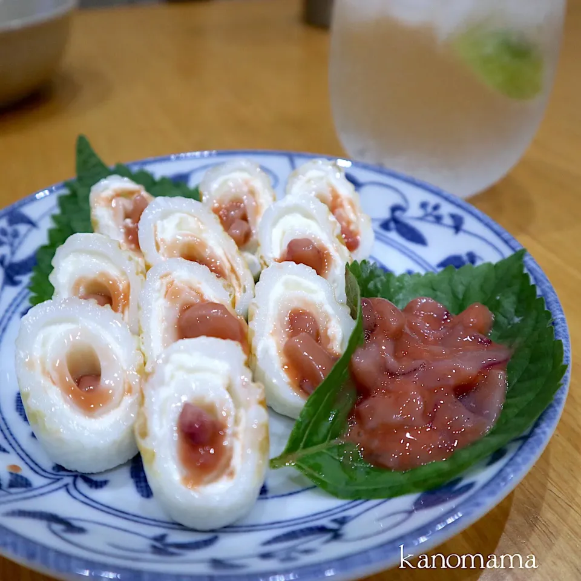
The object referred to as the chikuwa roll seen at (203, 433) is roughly 39 millimeters long.
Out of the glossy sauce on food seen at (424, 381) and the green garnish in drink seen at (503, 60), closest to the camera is the glossy sauce on food.
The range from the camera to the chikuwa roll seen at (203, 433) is 178 millimeters.
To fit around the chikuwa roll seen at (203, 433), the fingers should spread 26 millimeters.
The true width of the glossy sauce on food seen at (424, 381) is 41 millimeters.
